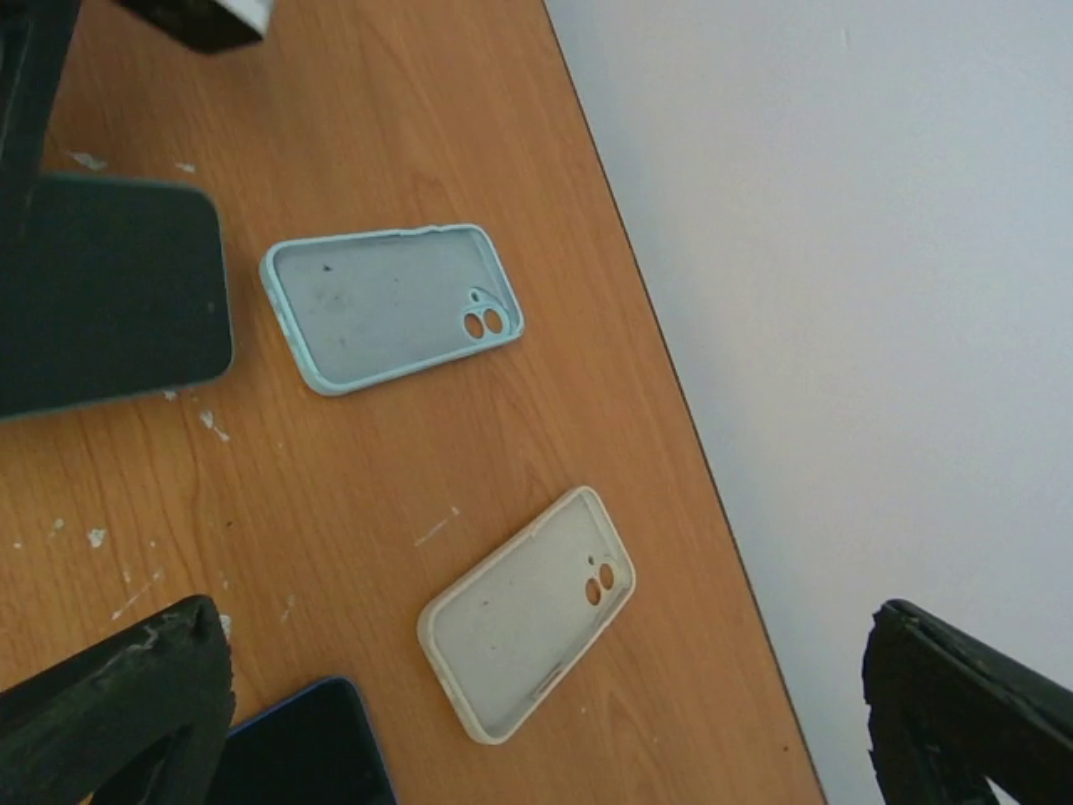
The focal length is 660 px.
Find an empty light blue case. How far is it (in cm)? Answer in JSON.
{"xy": [389, 304], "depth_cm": 34.5}
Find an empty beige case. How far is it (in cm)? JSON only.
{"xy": [528, 614], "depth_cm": 35.3}
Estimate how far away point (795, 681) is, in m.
0.553
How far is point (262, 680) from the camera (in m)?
0.255
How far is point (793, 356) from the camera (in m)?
0.501
